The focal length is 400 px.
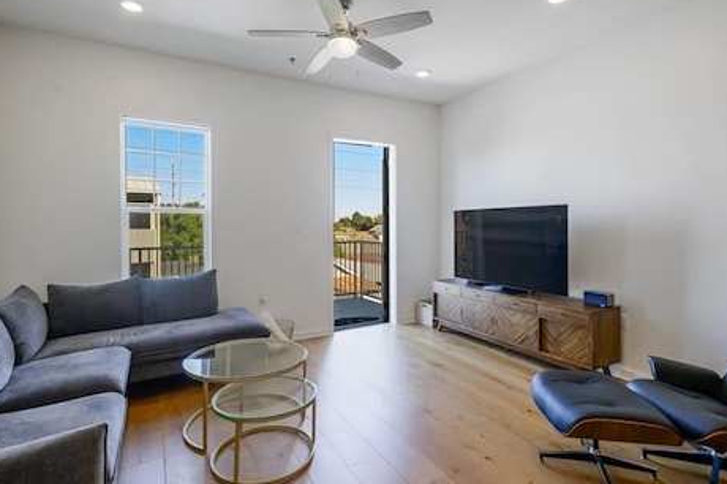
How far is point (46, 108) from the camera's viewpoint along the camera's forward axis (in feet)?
11.1

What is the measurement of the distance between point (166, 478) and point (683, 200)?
12.4 feet

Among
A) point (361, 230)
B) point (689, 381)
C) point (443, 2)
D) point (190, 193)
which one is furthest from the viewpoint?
point (361, 230)

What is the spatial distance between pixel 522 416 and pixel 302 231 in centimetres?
285

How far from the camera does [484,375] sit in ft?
11.0

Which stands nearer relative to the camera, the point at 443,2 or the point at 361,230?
the point at 443,2

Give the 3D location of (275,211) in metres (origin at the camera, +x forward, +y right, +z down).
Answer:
(4.33, -0.95, -0.34)

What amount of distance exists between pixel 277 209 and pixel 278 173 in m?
0.40

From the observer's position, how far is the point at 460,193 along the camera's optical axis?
4997 mm

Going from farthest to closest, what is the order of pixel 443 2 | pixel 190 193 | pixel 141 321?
1. pixel 190 193
2. pixel 141 321
3. pixel 443 2

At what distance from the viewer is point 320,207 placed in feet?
14.9

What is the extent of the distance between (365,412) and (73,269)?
110 inches

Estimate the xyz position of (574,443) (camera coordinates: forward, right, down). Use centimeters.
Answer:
(230, 124, 118)

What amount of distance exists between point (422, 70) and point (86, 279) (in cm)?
376

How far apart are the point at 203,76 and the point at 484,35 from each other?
270 cm

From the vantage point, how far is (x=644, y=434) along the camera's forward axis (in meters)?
1.77

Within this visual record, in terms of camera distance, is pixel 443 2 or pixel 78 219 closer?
pixel 443 2

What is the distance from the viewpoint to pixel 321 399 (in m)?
2.91

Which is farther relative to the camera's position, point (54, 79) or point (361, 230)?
point (361, 230)

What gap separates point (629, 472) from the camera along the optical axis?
2.03 metres

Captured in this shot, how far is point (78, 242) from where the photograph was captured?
3.51 meters

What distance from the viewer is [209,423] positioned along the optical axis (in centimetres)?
259

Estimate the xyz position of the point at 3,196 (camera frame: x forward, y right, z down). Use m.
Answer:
(3.26, -2.90, -0.37)
